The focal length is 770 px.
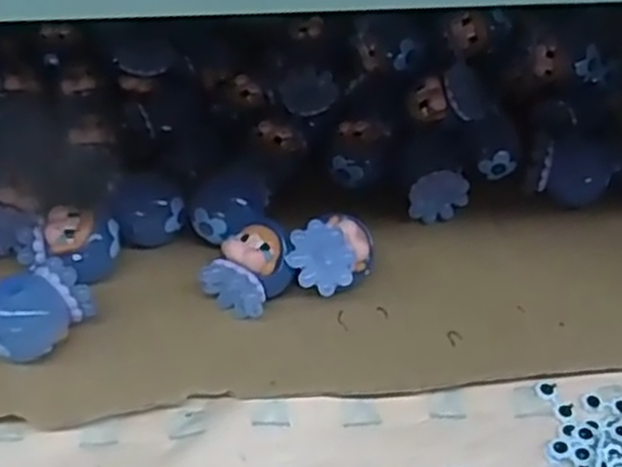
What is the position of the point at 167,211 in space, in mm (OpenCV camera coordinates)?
(-80, -12, 432)

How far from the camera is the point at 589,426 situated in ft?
1.256

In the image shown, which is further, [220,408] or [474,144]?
[474,144]

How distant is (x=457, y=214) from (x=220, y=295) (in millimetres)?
155

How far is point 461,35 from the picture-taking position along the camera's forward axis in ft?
1.687

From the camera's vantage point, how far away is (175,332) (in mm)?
409

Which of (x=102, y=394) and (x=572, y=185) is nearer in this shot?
(x=102, y=394)

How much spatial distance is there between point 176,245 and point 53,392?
108mm

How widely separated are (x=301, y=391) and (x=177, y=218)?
121 millimetres

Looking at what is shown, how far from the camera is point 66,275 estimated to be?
0.389 m

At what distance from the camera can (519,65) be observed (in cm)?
51.3

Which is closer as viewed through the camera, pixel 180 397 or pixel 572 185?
pixel 180 397

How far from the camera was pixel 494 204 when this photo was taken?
476mm

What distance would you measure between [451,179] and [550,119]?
8.9 centimetres

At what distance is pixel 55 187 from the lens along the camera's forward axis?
43.4 cm

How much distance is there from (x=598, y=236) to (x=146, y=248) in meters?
0.267

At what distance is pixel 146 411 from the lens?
38.2 cm

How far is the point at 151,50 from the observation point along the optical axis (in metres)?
0.515

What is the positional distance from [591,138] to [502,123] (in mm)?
55

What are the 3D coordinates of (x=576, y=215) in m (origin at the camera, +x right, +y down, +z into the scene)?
(0.163, -0.011, 0.470)

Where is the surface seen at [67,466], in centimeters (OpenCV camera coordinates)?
(-11.6, 11.1, 36.7)
